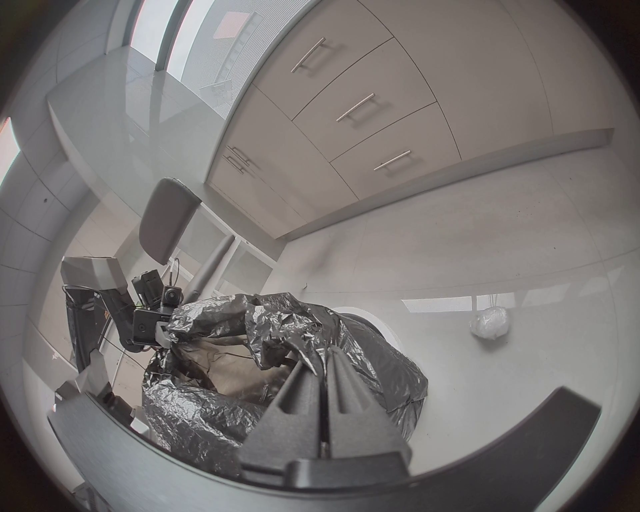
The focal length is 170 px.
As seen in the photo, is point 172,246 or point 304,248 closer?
point 172,246

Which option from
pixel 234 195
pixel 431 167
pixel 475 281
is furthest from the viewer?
pixel 234 195

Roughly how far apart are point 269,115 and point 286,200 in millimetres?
453

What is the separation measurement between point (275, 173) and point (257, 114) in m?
0.292

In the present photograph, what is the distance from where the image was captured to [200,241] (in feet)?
3.138

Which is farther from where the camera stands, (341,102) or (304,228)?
(304,228)

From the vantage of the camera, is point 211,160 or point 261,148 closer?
point 261,148

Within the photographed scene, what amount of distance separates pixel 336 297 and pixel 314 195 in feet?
1.650

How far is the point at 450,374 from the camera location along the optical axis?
268 millimetres

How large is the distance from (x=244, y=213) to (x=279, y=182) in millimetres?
496

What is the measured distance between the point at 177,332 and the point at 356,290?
21.92 inches

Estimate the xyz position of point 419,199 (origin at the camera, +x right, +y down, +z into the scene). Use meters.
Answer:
(0.429, -0.242, 0.658)

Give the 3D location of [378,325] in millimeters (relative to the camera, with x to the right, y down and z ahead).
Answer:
(80, 95, 220)

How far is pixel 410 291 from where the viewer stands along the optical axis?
467 mm

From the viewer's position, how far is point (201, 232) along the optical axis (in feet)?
3.169

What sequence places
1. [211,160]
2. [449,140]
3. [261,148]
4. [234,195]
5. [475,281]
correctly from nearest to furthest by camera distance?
[475,281] → [449,140] → [261,148] → [211,160] → [234,195]

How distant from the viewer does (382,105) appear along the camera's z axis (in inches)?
16.11

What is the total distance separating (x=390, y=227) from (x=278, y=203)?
2.089 ft

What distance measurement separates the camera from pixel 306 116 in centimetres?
51.8

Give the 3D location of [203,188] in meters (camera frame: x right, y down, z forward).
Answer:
(-0.796, -0.464, 0.996)

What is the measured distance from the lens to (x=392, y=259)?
1.922 feet

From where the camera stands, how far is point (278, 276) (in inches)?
45.31

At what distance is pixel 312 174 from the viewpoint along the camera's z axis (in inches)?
28.94
